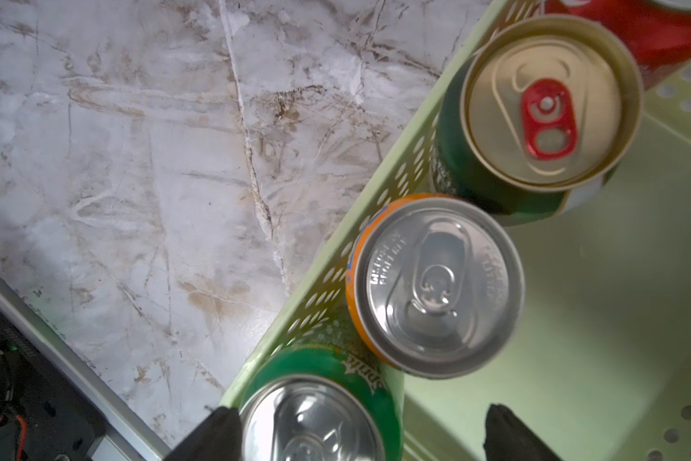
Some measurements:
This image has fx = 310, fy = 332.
If the dark green can near (321,412) slid into the orange can near (435,272), which way would the orange can near (435,272) get knocked from the camera's view, left or right? right
Reading the photo row by row from the top, which of the dark green can near (321,412) or the orange can near (435,272) would you reach first? the orange can
Would shifting the dark green can near (321,412) to the left, in the camera's view, reduce its clearance from the orange can near (435,272)? no
